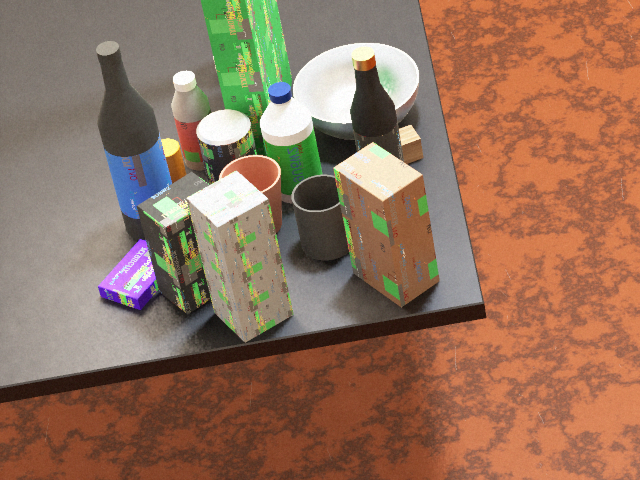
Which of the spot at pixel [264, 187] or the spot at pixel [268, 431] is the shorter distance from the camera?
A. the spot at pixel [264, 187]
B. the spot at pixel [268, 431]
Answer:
A
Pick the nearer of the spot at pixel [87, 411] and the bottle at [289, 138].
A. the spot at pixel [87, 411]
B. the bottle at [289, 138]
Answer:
B
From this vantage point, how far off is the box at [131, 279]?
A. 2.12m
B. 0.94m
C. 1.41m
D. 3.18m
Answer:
D
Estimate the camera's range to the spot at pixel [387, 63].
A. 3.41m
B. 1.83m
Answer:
A
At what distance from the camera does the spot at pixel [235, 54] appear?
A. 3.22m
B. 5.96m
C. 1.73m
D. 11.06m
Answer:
A
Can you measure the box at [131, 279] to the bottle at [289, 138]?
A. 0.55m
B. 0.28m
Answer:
B
